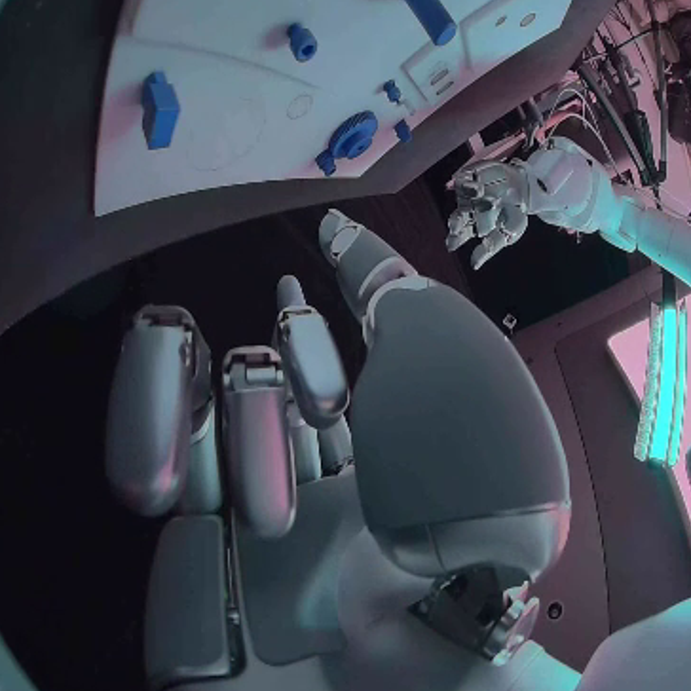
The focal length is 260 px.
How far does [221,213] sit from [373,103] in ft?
0.64

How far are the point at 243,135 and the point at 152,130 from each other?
3.81 inches

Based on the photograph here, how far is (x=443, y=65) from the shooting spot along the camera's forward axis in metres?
0.19

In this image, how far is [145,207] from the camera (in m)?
0.15

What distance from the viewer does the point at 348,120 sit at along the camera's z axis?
0.22m

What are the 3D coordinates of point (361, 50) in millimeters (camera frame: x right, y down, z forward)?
(9, -166, 132)

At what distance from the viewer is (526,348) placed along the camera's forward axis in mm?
2287

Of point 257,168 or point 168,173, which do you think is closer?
point 168,173

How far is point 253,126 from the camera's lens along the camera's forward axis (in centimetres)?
15.9

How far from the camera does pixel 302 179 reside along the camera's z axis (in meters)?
0.32

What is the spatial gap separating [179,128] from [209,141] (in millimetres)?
31

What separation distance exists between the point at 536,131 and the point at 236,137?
1.59m

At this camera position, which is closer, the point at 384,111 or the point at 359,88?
the point at 359,88

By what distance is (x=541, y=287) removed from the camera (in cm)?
233.5

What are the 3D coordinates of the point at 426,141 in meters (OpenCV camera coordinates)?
(0.161, -0.331, 0.435)

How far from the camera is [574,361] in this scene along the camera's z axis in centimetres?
172.5

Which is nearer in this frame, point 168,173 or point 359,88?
point 168,173

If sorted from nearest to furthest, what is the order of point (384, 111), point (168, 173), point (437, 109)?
point (168, 173) < point (384, 111) < point (437, 109)

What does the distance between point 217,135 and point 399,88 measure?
0.19 m

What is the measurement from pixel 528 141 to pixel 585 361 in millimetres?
1605

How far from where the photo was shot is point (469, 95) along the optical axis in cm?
30.5

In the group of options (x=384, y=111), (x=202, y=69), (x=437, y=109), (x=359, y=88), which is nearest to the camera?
(x=202, y=69)

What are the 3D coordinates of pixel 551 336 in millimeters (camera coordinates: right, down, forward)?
(2140, -40, 2137)
